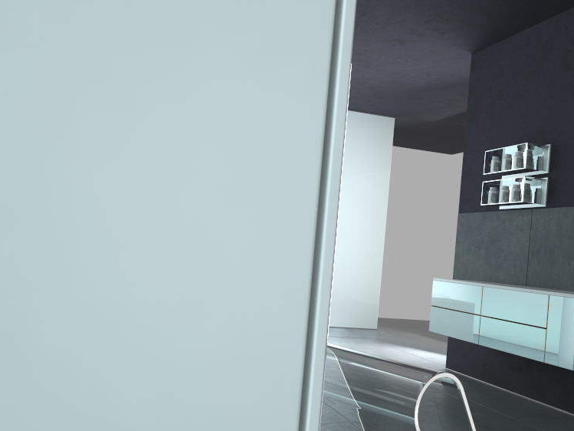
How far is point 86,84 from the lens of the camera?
26.0 inches

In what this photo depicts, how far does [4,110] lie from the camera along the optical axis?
25.2 inches

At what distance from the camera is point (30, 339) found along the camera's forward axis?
64 cm

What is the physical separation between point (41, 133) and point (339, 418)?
1.94m

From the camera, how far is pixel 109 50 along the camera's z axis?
2.19ft

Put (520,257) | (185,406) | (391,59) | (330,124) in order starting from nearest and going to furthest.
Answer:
(185,406) → (330,124) → (520,257) → (391,59)

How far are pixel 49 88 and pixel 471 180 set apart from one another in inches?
300

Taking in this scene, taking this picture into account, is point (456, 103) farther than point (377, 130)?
No

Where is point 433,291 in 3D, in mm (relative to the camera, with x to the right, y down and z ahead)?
(1521, 784, 6981)

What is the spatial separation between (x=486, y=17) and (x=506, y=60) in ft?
2.33

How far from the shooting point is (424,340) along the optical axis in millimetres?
10922

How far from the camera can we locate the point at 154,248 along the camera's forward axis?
2.21 ft

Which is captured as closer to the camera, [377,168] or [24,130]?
[24,130]

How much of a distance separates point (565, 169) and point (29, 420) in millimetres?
6397

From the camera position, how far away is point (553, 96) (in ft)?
21.7

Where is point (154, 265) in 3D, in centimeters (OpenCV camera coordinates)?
(-13, 5, 67)

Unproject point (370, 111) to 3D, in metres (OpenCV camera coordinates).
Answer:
(1.46, -1.80, 11.85)

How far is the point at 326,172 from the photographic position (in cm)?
74

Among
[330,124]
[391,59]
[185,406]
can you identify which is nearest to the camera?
[185,406]

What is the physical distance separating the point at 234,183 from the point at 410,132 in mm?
12988

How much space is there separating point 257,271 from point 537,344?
511 cm

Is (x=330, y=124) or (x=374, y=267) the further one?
(x=374, y=267)

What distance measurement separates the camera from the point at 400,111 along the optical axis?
11620 millimetres
